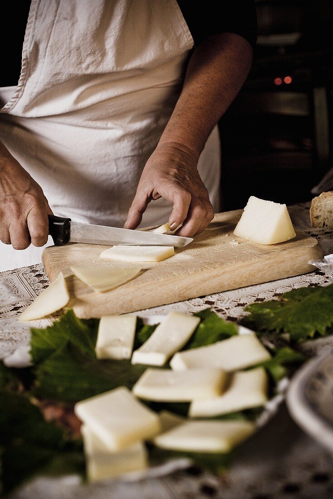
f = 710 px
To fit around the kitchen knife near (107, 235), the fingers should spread 2.4 cm.
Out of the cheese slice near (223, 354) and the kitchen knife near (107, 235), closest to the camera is the cheese slice.
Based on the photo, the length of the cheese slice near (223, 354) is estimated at 9.5 cm.
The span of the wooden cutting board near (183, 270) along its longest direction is 35.6 cm.
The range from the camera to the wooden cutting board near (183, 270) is 89.9 cm.
